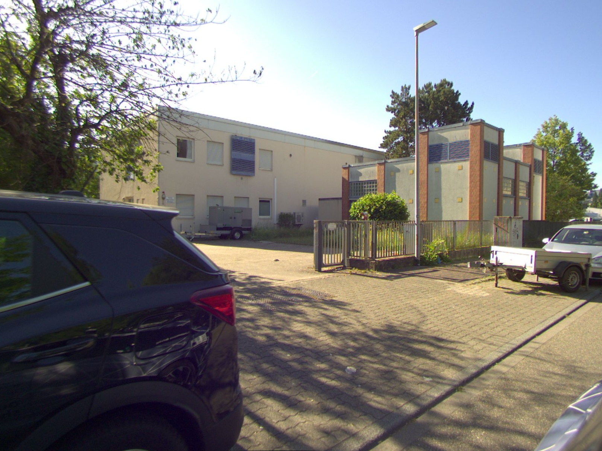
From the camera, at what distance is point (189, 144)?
25.8 meters

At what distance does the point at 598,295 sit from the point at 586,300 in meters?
0.92

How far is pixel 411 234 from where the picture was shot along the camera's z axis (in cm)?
1391

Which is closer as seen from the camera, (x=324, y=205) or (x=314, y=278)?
(x=314, y=278)

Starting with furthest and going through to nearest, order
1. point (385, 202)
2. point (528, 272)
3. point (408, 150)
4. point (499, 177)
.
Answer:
point (408, 150)
point (499, 177)
point (385, 202)
point (528, 272)

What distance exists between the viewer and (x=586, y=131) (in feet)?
150

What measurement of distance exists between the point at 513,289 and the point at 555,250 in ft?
4.48

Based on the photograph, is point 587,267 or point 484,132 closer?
point 587,267

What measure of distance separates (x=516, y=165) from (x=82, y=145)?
22.5m

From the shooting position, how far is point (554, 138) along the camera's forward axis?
153ft

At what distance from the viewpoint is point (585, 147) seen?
45051 mm

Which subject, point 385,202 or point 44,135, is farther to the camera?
point 385,202

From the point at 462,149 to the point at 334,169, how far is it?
15591 millimetres

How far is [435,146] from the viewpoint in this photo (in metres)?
20.6

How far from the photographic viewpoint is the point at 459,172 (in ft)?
64.7

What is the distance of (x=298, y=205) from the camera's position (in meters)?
31.3

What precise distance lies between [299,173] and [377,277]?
23.0 meters

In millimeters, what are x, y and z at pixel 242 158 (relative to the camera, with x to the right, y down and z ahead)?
(-4282, -4715, 26883)

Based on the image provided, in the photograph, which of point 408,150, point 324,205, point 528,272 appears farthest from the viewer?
point 408,150

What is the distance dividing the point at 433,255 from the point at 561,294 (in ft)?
14.0

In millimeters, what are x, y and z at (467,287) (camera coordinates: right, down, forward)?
(3541, 1272, 8163)

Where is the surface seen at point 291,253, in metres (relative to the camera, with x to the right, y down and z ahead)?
(-0.38, 1.06, 14.91)

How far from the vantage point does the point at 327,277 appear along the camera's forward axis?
8541 mm
